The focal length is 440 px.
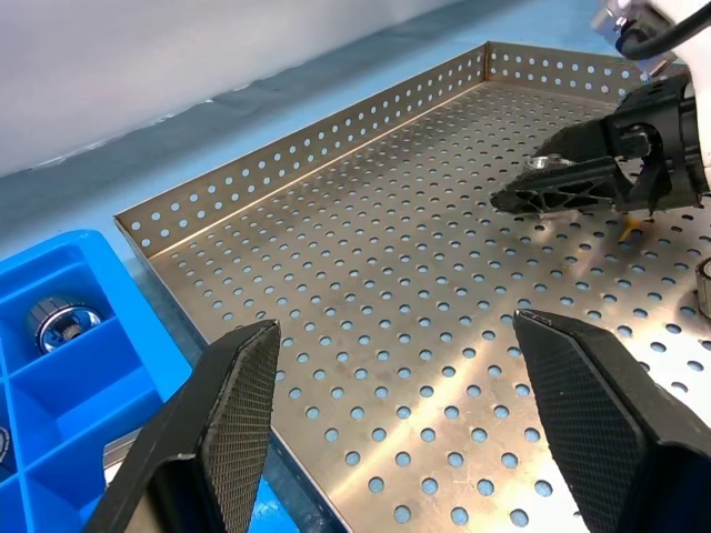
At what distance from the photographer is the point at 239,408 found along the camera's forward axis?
0.249 feet

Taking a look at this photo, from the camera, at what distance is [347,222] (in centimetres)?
32.3

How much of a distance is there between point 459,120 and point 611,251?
0.732ft

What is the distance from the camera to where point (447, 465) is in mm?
181

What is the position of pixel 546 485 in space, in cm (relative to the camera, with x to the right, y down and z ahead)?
(7.5, 8.5, 17.2)

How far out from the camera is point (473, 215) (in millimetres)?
306

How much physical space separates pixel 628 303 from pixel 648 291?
15 millimetres

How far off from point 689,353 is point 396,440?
14.2 centimetres

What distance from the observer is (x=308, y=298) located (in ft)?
0.881

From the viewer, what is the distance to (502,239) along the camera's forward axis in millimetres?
283

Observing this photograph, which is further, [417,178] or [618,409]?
[417,178]

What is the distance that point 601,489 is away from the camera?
0.071 m

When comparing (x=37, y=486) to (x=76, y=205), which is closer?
(x=37, y=486)

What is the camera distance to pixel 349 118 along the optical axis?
39.8cm

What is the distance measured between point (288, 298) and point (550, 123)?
0.294 meters

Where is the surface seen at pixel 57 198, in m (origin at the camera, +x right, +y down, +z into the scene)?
(-0.303, -0.074, 0.441)

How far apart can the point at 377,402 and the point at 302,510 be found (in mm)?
56

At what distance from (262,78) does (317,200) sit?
1.333 feet

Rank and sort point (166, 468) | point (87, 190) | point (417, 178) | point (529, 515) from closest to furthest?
point (166, 468), point (529, 515), point (417, 178), point (87, 190)

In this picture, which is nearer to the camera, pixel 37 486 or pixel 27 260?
pixel 37 486

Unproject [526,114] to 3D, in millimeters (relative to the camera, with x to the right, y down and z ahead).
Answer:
(163, -149, 415)

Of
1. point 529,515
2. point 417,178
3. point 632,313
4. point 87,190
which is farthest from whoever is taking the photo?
point 87,190

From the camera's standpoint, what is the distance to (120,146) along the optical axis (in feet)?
1.713
